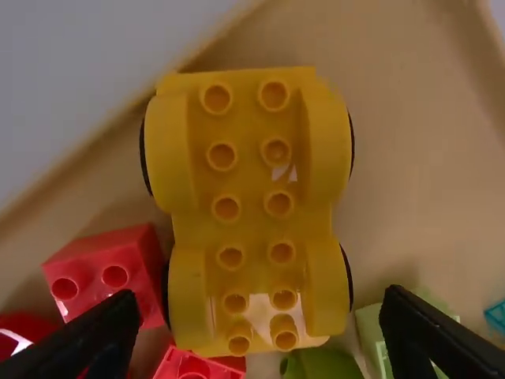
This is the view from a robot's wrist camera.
TCP lateral offset to the green block at (314,362): right: 22 millimetres
vertical aim offset for the green block at (314,362), gripper frame: down: 45 millimetres
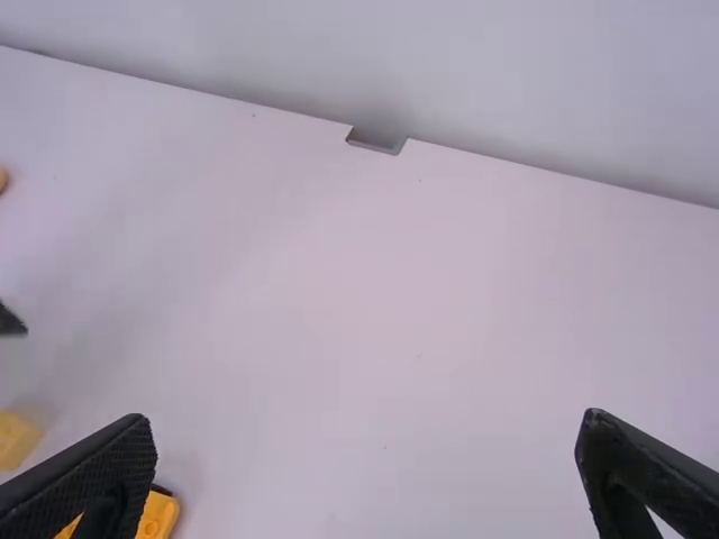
TCP lateral offset to the paler yellow block at (20,435): left: 250 millimetres
vertical aim offset for the paler yellow block at (20,435), gripper frame: down: 171 millimetres
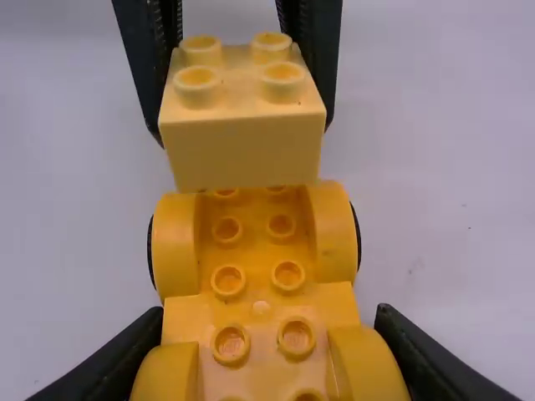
TCP lateral offset to the paler yellow block at (242,120): left: 6 millimetres
vertical aim offset for the paler yellow block at (242,120), gripper frame: up: 60 millimetres
